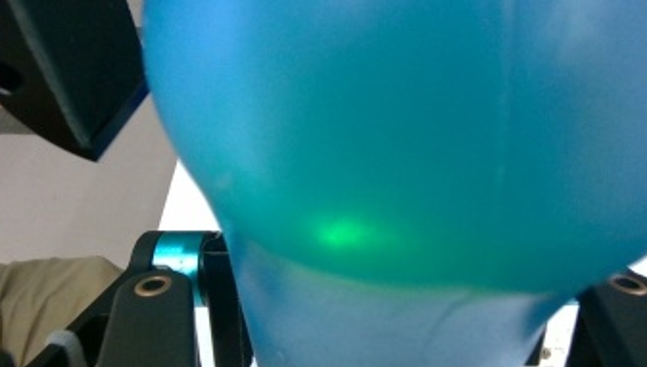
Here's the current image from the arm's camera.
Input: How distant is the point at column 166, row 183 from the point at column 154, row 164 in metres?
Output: 0.10
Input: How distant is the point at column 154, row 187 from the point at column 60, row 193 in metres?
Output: 0.29
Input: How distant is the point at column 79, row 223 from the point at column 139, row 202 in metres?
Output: 0.17
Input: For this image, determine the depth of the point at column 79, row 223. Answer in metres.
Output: 1.20
